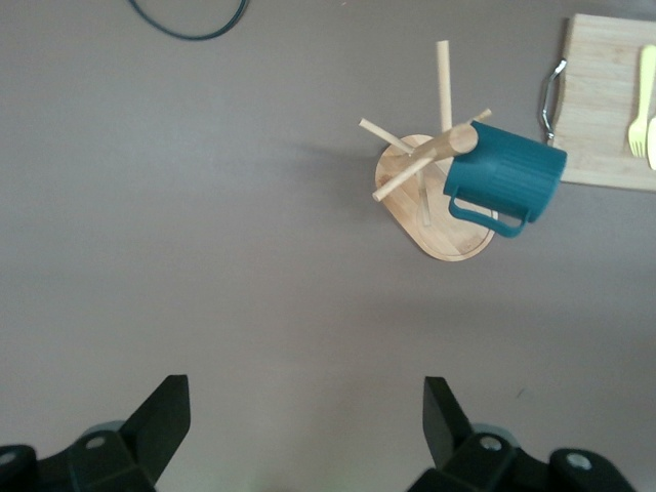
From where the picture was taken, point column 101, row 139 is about 620 mm away.
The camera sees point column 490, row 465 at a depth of 97 mm.
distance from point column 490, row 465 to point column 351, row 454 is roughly 667 mm
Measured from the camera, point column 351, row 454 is 690 mm away.
